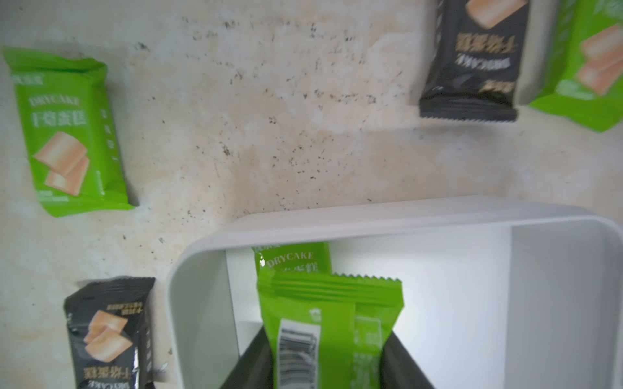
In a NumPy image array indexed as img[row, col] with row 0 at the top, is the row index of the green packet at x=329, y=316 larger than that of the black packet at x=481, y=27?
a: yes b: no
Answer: a
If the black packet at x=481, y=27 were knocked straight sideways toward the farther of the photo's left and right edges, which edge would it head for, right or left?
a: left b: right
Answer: a
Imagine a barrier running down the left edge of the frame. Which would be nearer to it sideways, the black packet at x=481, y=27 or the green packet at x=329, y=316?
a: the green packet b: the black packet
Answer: a
